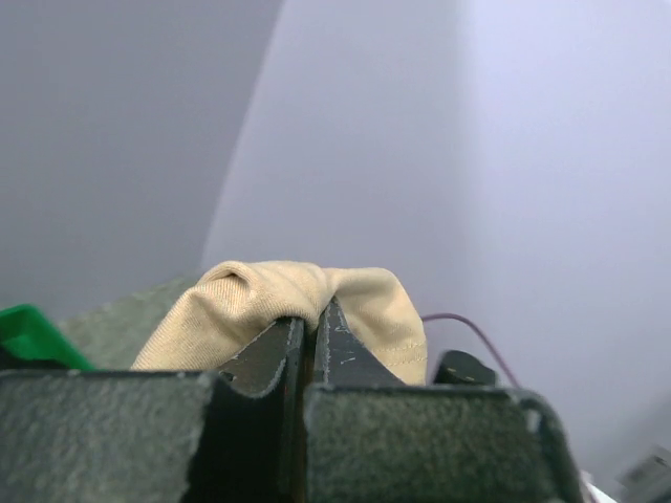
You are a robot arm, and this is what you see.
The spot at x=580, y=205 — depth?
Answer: 63.6 cm
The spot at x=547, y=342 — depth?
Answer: 70.9 cm
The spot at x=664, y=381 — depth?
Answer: 64.1 cm
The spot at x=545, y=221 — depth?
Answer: 66.5 cm
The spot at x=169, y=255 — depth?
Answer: 93.9 cm
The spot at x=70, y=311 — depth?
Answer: 78.5 cm
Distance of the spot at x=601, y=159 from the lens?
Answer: 61.0 cm
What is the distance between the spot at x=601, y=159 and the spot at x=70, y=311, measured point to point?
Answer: 96.1 cm
